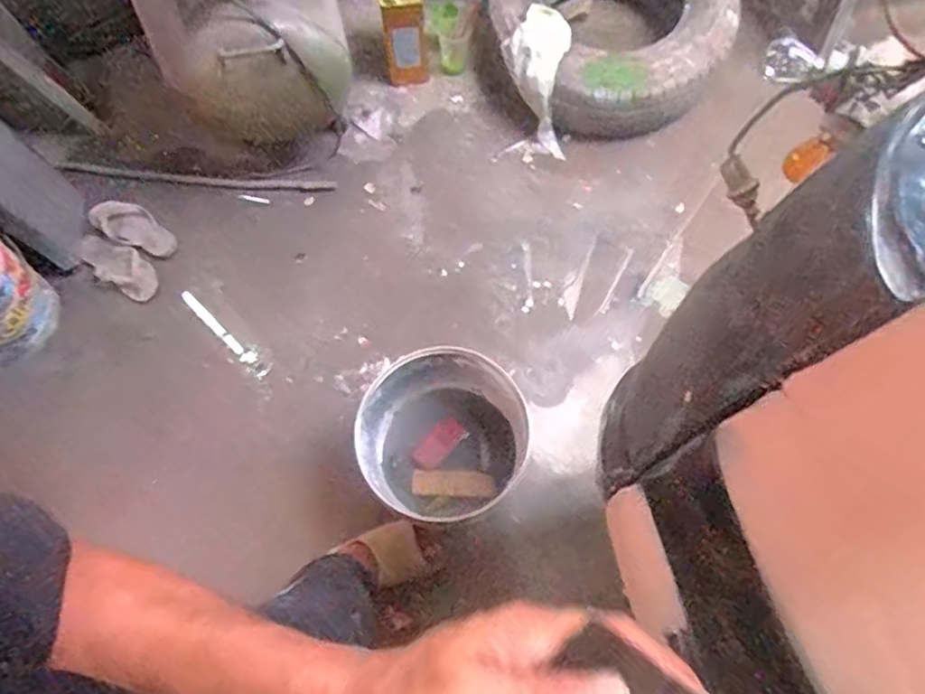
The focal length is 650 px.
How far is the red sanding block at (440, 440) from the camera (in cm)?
125.4
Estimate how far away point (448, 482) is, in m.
1.251
